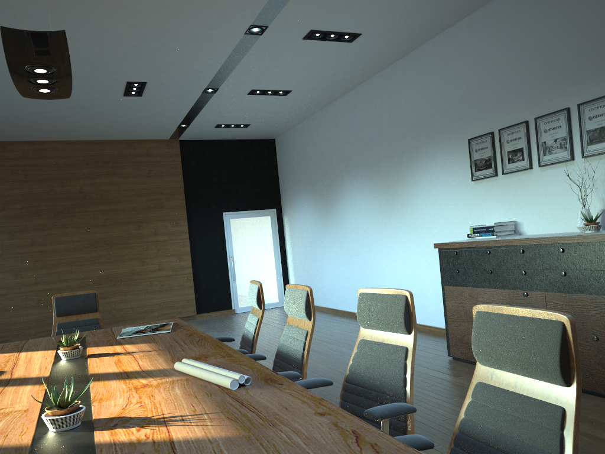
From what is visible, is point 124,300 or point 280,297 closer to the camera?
point 124,300

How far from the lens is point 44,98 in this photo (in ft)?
12.1

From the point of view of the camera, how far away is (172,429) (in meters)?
1.77

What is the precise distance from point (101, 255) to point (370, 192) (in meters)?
5.38

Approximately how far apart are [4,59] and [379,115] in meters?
4.81

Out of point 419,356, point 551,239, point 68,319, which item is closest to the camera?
point 551,239

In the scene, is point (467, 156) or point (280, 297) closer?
point (467, 156)

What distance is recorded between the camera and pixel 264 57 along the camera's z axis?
6.50m

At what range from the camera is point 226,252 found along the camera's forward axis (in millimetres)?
11118

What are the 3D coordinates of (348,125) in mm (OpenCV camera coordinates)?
(756, -2046, 8531)

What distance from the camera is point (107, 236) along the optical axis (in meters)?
10.1

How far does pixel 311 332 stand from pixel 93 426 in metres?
1.43

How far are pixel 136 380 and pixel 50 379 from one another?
575 mm

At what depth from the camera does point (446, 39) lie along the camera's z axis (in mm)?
6191

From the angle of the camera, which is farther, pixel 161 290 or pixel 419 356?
pixel 161 290

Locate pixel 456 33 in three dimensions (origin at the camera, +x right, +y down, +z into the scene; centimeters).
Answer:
(177, -251, 604)

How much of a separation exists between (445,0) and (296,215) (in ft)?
19.7

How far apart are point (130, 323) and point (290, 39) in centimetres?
656

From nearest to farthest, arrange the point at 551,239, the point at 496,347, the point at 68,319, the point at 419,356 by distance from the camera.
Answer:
the point at 496,347 < the point at 551,239 < the point at 68,319 < the point at 419,356

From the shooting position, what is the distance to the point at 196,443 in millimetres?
1616

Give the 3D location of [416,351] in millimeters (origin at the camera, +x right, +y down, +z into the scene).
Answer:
(1318, 1155, 6036)

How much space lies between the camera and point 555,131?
4.92 m

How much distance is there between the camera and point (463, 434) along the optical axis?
1.74 m
